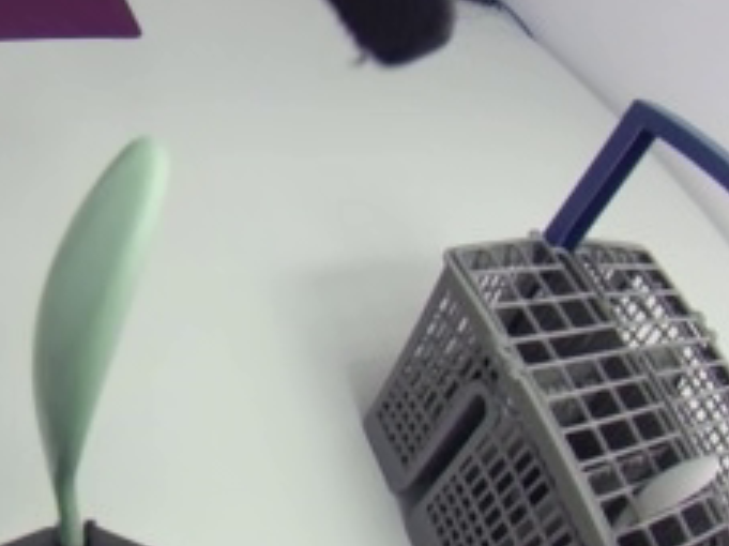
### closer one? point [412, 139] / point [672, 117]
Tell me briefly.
Point [672, 117], I think.

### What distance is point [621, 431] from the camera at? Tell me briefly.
It's 28.1 cm away.

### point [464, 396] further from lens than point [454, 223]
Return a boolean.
false

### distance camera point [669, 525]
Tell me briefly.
Maybe 25.3 cm.

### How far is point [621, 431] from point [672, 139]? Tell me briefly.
It comes to 11.6 cm.

